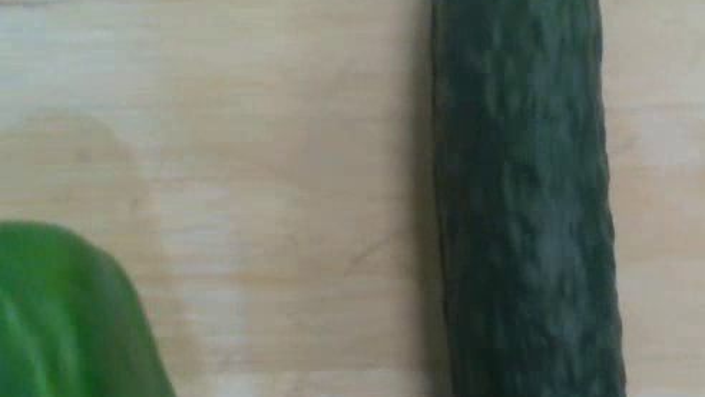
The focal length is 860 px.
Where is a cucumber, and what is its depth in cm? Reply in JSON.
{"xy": [520, 165], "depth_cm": 16.9}
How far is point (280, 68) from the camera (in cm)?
21.8
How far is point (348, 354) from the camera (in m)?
0.209
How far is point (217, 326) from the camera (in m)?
0.208
